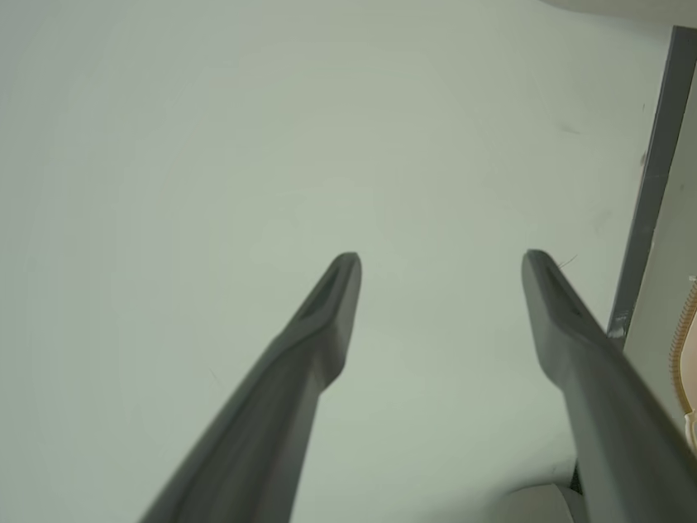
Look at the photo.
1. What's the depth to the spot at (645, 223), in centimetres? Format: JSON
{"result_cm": 61.6}
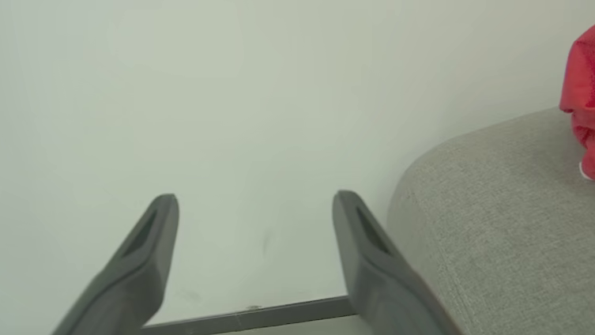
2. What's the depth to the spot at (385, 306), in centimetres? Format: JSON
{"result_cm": 8.0}
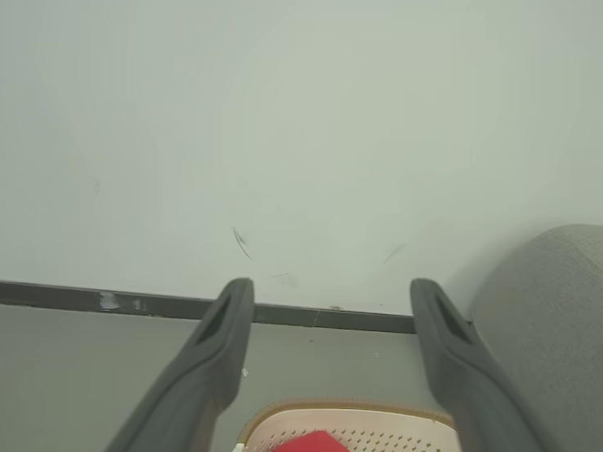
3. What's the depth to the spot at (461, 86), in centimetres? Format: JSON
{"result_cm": 50.7}
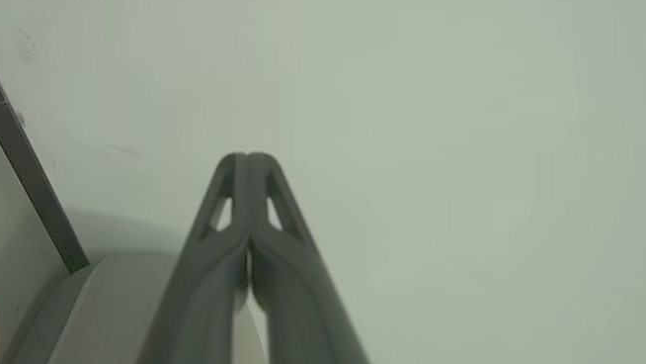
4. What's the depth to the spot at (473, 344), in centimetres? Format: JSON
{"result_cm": 91.5}
